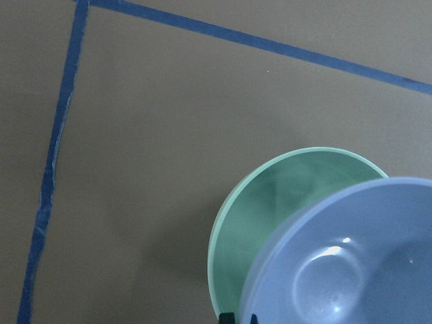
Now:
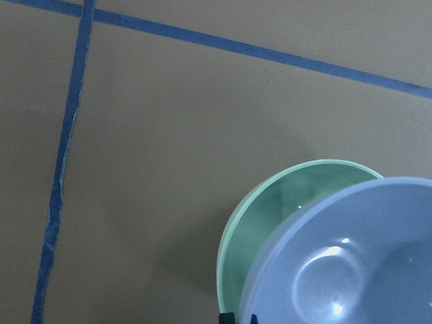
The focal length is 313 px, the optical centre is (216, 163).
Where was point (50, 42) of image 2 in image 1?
[46, 25]
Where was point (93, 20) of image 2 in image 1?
[90, 4]
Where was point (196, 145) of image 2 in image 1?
[191, 133]
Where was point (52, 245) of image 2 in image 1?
[44, 229]
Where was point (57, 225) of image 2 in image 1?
[48, 209]
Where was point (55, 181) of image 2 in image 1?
[48, 164]
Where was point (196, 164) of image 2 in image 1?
[191, 152]
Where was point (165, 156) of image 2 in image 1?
[159, 143]
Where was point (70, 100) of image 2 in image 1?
[65, 83]
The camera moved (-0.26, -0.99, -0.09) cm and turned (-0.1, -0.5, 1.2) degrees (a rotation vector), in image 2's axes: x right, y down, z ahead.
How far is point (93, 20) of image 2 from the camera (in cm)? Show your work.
In image 1: (90, 4)
Lens distortion: small
Without the rotation = (90, 4) rotated by (0.1, 0.5, -1.2) degrees = (90, 7)
Shift in y = 7 - 20 = -13 px
Pixels from centre = 7 - 163 = -156 px
Depth = (focal length * move down - pixels from centre * move ahead) / shift = (313 * (-0.99) - (-156) * (-0.09)) / (-13) = (-309.87 - 14.04) / (-13) = -323.91 / (-13) = 24.9 cm
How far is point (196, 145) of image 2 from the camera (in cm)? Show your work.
In image 1: (191, 133)
Lens distortion: small
Without the rotation = (191, 133) rotated by (0.1, 0.5, -1.2) degrees = (193, 133)
Shift in y = 133 - 145 = -12 px
Pixels from centre = 133 - 163 = -30 px
Depth = (focal length * move down - pixels from centre * move ahead) / shift = (313 * (-0.99) - (-30) * (-0.09)) / (-12) = (-309.87 - 2.7) / (-12) = -312.57 / (-12) = 26.0 cm
